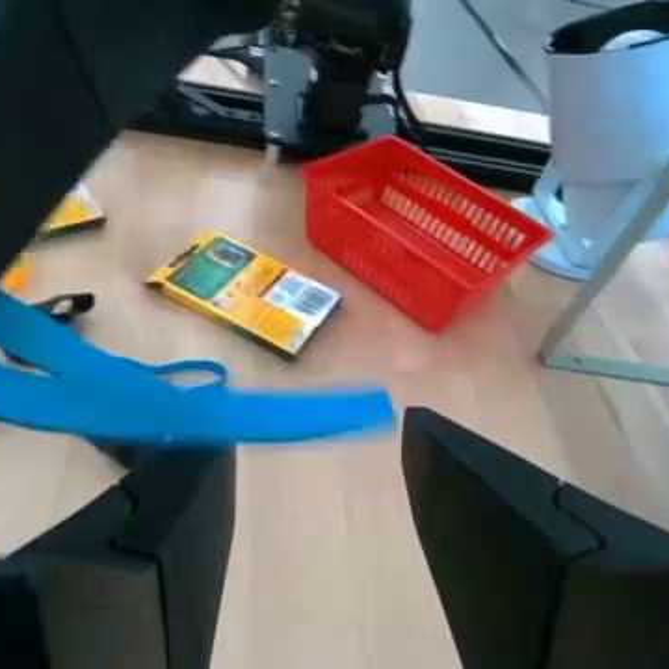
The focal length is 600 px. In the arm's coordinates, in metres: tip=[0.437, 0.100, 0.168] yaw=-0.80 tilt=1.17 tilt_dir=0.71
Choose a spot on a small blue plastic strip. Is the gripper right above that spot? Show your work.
Small blue plastic strip: pixel (106, 398)
Going straight down, the gripper lands: below the picture
Gap right in the picture ≈ -0.035 m
Gap up in the picture ≈ -0.020 m, after correcting for the viewing angle (in raw pixels, the point is above the landing spot)
Picture right, in the arm's axes = (cos(yaw), sin(yaw)) = (cos(-0.80), sin(-0.80)) = (0.697, -0.717)
Picture up, in the arm's axes = (-sin(yaw), cos(yaw)) = (0.717, 0.697)
Move = gap right × picture right + gap up × picture up = -0.035 × (0.697, -0.717) + (-0.020) × (0.717, 0.697) = (-0.039, 0.011) m
Target = tip + move = (0.437, 0.100) + (-0.039, 0.011) = (0.398, 0.111) m
Length of the move = √((-0.039)² + 0.011²) = 0.041 m
Lined up (within 0.02 m)? 0.041 ≥ 0.02, so no
